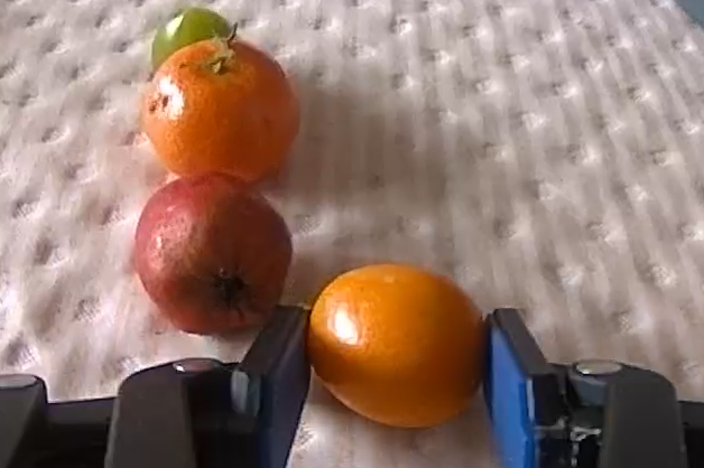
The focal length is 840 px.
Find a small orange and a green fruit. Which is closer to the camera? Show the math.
Small orange: pixel (397, 342), depth ≈ 13.8 cm
Green fruit: pixel (184, 29), depth ≈ 22.7 cm
Compare the depths: 13.8 < 22.7
Closer: small orange
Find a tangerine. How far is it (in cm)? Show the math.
Location: (221, 123)
Edge pixels: (141, 102), (298, 115)
Size in pixels = √((298 − 141)² + (115 − 102)²) = 158 px
Physical size ≈ 4.0 cm
Depth = focal length × physical size ÷ size in pixels = 840 × 4.0 ÷ 158 = 21.3 cm
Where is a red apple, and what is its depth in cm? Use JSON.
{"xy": [212, 251], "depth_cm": 16.4}
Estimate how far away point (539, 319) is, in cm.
18.9
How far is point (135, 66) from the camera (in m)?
0.253
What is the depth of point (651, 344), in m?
0.184
